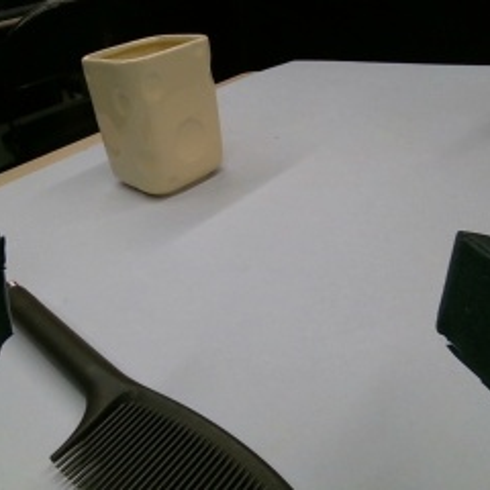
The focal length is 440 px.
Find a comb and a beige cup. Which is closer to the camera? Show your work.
Comb: at (141, 444), depth ≈ 17.2 cm
Beige cup: at (152, 86), depth ≈ 31.3 cm
Depths: 17.2 < 31.3
Closer to the camera: comb
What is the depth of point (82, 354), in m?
0.210
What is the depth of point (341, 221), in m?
0.297
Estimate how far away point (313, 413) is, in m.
0.181
